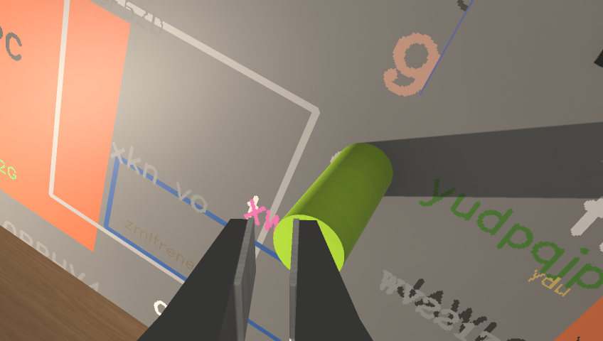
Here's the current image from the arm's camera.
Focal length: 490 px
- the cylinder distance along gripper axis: 6.2 centimetres
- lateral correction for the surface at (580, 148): Right
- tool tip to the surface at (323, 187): 7.5 centimetres
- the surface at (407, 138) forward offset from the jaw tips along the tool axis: 10.7 centimetres
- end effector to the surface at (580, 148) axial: 8.0 centimetres
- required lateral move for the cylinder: Right
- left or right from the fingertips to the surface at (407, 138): Right
